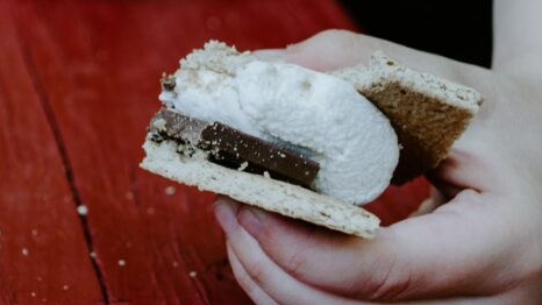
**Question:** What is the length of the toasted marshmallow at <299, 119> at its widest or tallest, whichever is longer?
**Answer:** 5.5 centimetres

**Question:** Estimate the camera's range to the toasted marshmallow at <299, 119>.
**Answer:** 37.4 centimetres

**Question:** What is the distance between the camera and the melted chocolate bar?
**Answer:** 38.0 centimetres

